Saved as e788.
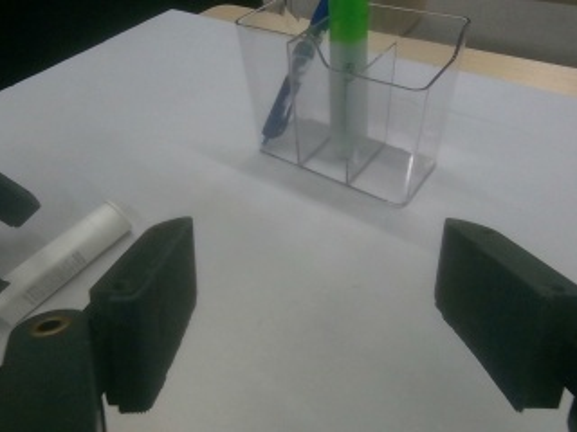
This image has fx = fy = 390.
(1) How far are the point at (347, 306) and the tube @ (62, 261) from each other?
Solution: 170 mm
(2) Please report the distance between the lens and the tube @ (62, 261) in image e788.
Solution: 230 mm
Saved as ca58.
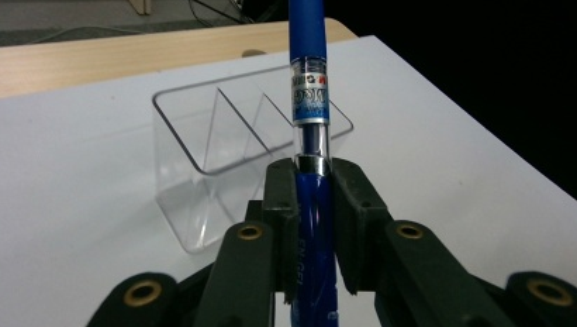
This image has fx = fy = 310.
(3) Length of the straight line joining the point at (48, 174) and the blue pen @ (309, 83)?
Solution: 220 mm
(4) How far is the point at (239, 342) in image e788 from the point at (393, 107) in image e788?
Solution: 151 mm
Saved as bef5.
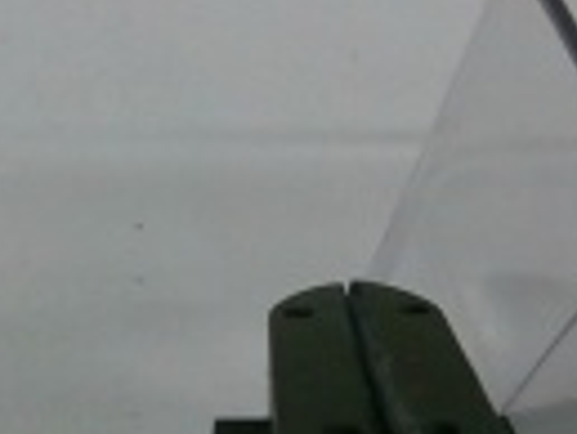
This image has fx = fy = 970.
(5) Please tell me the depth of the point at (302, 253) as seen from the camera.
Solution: 191 mm
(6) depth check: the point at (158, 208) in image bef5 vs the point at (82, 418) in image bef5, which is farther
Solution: The point at (158, 208) in image bef5
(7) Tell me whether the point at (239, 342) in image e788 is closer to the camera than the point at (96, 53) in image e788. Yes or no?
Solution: Yes
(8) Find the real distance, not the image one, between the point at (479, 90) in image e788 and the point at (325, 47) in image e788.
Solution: 172 mm
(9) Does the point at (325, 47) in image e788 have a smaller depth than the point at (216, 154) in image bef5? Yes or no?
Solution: No
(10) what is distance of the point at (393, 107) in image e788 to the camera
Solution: 212 mm
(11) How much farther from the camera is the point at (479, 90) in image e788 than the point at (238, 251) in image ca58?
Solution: 288 mm
